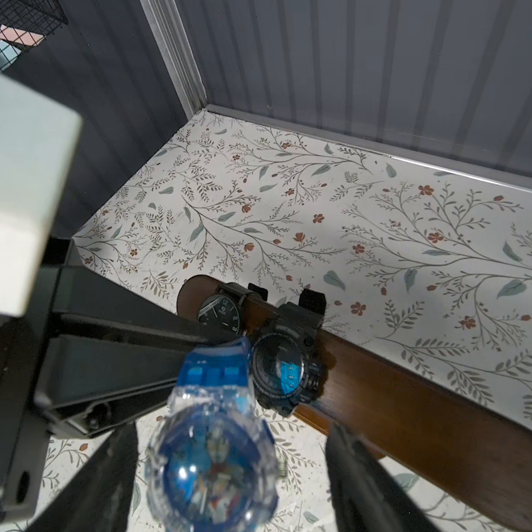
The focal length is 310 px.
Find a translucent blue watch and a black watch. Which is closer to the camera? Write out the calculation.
Translucent blue watch: at (212, 468), depth: about 7.9 cm
Black watch: at (289, 371), depth: about 19.2 cm
Depths: 7.9 < 19.2
Closer: translucent blue watch
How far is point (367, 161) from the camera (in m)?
0.481
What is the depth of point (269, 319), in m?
0.207
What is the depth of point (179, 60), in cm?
67.2
